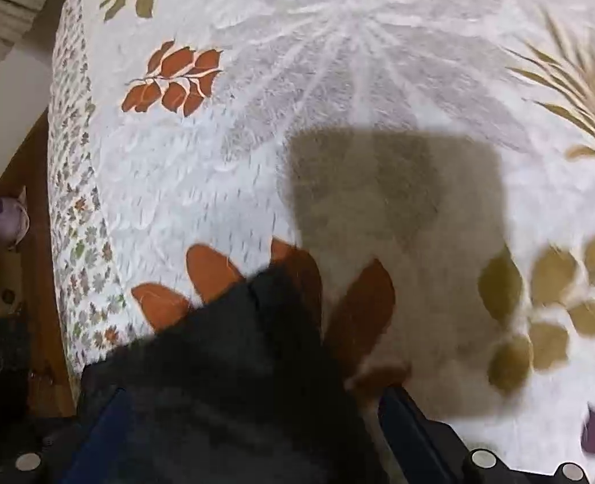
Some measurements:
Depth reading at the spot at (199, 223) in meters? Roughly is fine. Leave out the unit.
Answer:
0.17
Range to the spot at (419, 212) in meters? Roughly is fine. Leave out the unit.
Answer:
0.14
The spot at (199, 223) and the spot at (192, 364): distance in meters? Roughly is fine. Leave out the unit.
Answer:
0.07
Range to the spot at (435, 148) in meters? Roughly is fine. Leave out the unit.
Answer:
0.14
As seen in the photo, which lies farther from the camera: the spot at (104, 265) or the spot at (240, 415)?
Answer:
spot at (104, 265)
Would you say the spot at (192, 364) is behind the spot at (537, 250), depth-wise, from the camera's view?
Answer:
yep
